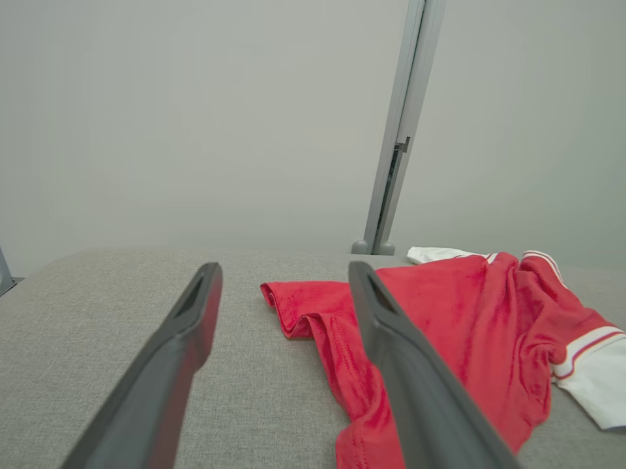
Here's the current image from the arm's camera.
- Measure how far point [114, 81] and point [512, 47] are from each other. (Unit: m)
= 0.816
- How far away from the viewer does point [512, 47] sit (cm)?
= 68.2
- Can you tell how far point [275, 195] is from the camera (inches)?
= 29.6
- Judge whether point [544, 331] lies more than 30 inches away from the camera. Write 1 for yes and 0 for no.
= 0
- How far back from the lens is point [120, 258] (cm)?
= 41.3
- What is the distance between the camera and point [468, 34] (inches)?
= 26.2
